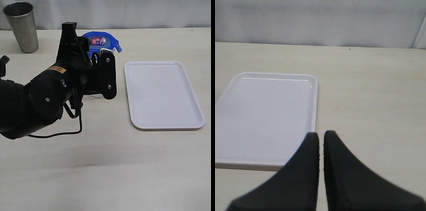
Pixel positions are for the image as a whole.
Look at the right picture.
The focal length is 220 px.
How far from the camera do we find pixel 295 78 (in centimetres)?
53.0

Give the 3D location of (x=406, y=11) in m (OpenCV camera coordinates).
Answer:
(0.255, -0.279, 0.645)

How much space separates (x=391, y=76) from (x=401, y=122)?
0.602 ft

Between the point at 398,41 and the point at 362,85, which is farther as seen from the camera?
the point at 398,41

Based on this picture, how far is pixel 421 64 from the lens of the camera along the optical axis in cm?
64.0

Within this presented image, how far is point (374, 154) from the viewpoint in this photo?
36.4 cm

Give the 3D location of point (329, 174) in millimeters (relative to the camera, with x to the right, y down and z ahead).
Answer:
(4, 29, 93)

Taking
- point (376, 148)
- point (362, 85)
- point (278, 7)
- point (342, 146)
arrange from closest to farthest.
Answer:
point (342, 146) → point (376, 148) → point (362, 85) → point (278, 7)

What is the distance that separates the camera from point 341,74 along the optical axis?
1.880ft

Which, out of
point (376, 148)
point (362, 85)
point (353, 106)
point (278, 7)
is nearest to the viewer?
point (376, 148)

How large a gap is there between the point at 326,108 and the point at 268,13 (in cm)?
39.8

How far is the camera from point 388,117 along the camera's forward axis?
44.3 centimetres

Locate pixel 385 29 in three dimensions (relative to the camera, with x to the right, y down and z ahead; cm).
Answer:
(20.3, -23.8, 68.1)

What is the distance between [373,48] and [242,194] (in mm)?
594

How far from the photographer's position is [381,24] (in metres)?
0.671

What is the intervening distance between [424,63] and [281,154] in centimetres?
51.2

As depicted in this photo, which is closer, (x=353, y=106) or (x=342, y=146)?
(x=342, y=146)

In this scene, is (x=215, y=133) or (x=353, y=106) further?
(x=353, y=106)

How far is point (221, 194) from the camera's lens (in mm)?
294

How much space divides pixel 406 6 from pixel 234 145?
0.599 m

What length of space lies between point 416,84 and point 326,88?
225 mm

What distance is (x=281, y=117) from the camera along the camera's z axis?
419 mm

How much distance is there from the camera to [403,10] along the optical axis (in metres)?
0.644
